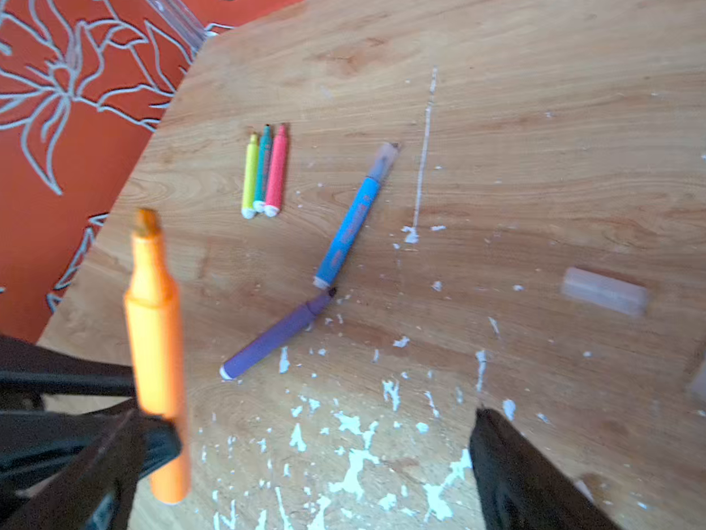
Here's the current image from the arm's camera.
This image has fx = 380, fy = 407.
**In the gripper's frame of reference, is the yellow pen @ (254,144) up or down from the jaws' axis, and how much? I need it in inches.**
down 2.2

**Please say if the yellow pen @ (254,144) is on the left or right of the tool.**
left

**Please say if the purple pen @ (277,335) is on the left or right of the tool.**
left

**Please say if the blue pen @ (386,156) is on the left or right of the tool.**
right

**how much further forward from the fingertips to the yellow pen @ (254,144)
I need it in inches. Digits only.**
15.6

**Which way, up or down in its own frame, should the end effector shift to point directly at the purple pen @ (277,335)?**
down

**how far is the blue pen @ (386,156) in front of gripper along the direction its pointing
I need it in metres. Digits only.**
0.263

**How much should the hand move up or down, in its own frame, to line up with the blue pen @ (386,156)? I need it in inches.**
down 0.9

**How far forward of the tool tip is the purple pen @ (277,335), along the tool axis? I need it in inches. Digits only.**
7.0

